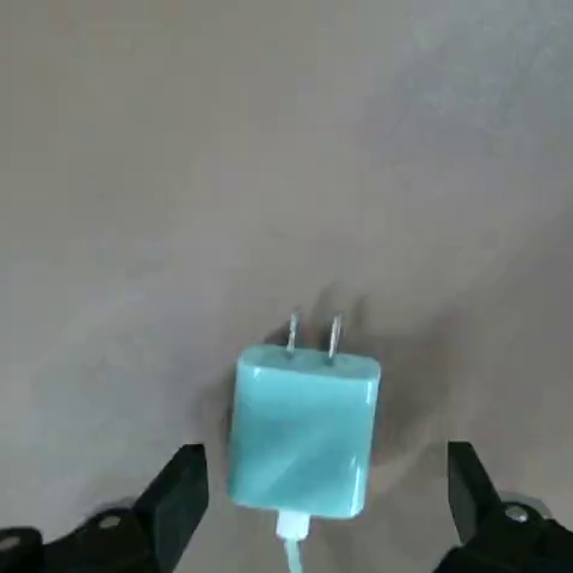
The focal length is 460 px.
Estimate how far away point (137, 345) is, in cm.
15.8
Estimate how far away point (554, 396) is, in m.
0.155
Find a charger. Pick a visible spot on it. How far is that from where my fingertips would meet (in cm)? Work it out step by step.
Where the fingertips would meet: at (330, 450), depth ≈ 15.6 cm
Charger: at (305, 400), depth ≈ 12.8 cm
Ahead = object depth − fingertip depth = 12.8 − 15.6 = -2.8 cm
Right of the fingertips ≈ -0.6 cm
Down from the fingertips ≈ -2.3 cm
Total distance = √(ahead² + right² + down²) = √((-2.8)² + (-0.6)² + (-2.3)²) = 3.7 cm
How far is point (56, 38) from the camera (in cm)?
14.7
